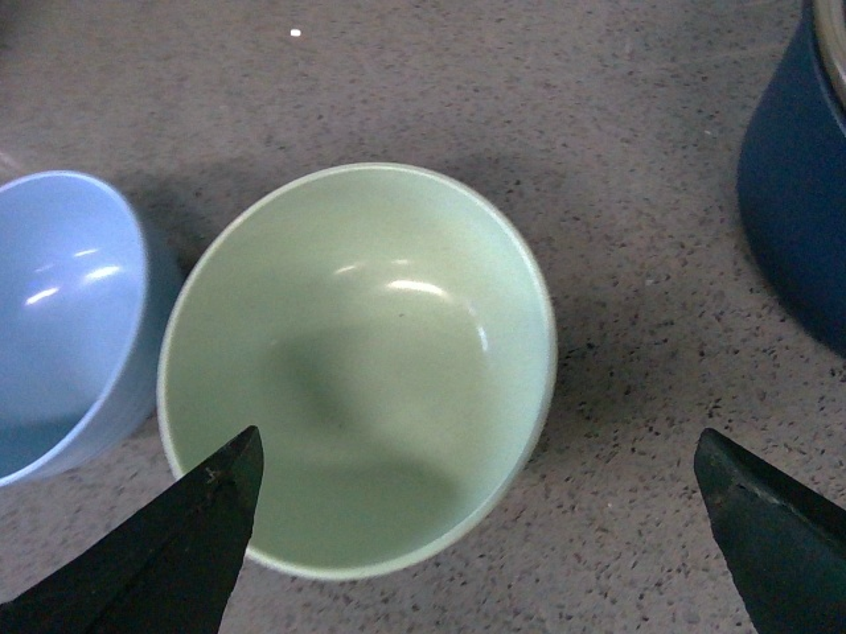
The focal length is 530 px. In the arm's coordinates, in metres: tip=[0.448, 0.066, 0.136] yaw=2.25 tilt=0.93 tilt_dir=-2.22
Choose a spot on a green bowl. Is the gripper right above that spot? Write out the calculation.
Green bowl: pixel (365, 317)
Going straight down, the gripper lands at: (504, 466)
Offset right in the image ≈ -0.061 m
Offset up in the image ≈ 0.066 m
Image right, in the arm's axes = (cos(yaw), sin(yaw)) = (cos(2.25), sin(2.25)) = (-0.628, 0.778)
Image up, in the arm's axes = (-sin(yaw), cos(yaw)) = (-0.778, -0.628)
Move = offset right · image right + offset up · image up = -0.061 · (-0.628, 0.778) + 0.066 · (-0.778, -0.628) = (-0.013, -0.089) m
Goal = tip + move = (0.448, 0.066) + (-0.013, -0.089) = (0.435, -0.023) m
Length of the move = √((-0.013)² + (-0.089)²) = 0.090 m
Lined up (within 0.02 m)? 0.090 ≥ 0.02, so no
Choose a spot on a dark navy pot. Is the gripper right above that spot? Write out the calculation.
Dark navy pot: pixel (791, 172)
Going straight down, the gripper lands at: (504, 466)
Offset right in the image ≈ 0.086 m
Offset up in the image ≈ 0.081 m
Image right, in the arm's axes = (cos(yaw), sin(yaw)) = (cos(2.25), sin(2.25)) = (-0.628, 0.778)
Image up, in the arm's axes = (-sin(yaw), cos(yaw)) = (-0.778, -0.628)
Move = offset right · image right + offset up · image up = 0.086 · (-0.628, 0.778) + 0.081 · (-0.778, -0.628) = (-0.117, 0.016) m
Goal = tip + move = (0.448, 0.066) + (-0.117, 0.016) = (0.331, 0.082) m
Length of the move = √((-0.117)² + 0.016²) = 0.118 m
Lined up (within 0.02 m)? 0.118 ≥ 0.02, so no
